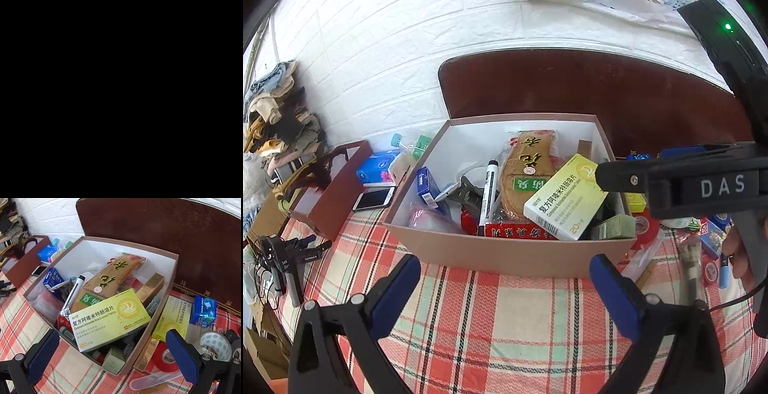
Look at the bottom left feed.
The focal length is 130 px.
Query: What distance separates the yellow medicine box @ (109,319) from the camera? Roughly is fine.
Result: I'd say 8 inches.
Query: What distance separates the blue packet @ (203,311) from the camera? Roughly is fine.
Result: I'd say 9 inches.
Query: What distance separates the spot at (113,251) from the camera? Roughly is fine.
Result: I'd say 14 inches.
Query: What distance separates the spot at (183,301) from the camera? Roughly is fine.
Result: I'd say 11 inches.
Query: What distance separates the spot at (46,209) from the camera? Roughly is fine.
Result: I'd say 14 inches.
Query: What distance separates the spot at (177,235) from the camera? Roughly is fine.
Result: I'd say 9 inches.
